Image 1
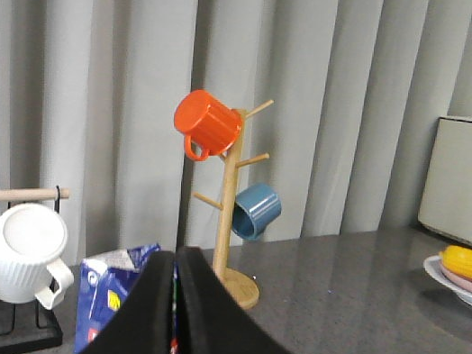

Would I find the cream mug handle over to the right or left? left
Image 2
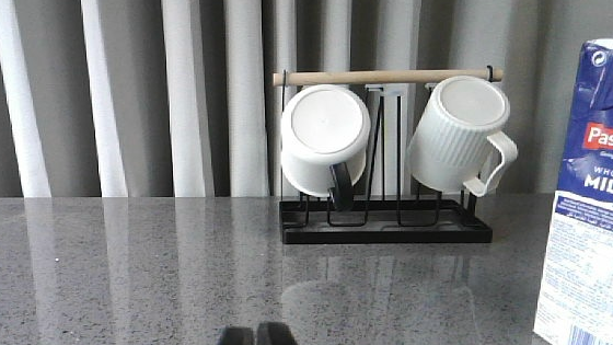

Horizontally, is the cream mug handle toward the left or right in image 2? right
